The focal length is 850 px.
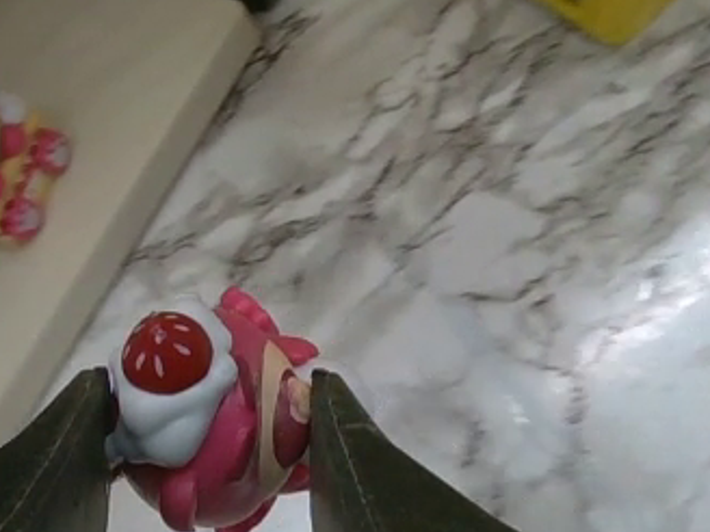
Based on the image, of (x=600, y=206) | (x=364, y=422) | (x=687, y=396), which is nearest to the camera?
(x=364, y=422)

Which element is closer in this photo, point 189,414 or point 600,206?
point 189,414

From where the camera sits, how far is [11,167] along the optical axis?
0.943ft

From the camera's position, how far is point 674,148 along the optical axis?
30.7 cm

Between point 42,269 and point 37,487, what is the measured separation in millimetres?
227

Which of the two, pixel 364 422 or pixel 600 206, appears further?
pixel 600 206

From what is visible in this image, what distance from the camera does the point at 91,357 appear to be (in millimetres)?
314

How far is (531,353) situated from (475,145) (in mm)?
80

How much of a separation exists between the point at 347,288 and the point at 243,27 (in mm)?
109

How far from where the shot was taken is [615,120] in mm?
314

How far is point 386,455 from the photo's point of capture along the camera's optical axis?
103mm

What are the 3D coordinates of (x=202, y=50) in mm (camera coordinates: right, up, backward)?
(-58, 82, -319)

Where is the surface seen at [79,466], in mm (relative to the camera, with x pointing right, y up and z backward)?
(-35, -26, -104)

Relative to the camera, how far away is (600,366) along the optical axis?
28.6 centimetres

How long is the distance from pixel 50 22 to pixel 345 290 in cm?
16.6

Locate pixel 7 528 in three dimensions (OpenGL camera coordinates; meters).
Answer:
(-0.033, -0.025, -0.077)

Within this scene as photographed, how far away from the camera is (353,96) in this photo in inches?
13.12

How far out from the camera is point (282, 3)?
0.353 m

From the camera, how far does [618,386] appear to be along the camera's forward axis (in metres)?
0.283

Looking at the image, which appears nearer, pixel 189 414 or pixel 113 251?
pixel 189 414

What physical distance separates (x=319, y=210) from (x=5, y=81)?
14.0 cm

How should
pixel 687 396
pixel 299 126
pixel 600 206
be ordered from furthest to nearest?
pixel 299 126, pixel 600 206, pixel 687 396

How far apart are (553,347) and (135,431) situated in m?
0.191
